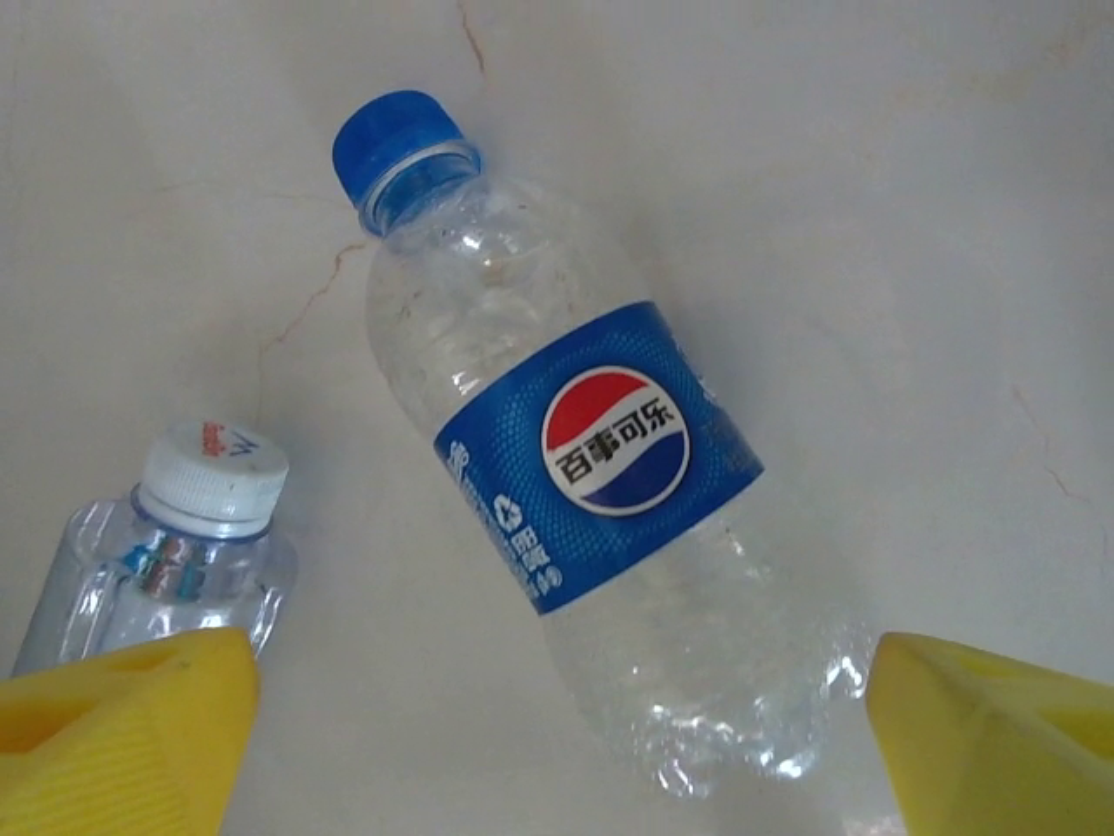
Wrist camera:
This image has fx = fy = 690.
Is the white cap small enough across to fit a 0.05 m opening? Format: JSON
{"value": true}
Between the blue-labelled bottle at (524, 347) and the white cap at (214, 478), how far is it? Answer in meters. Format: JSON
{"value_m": 0.085}
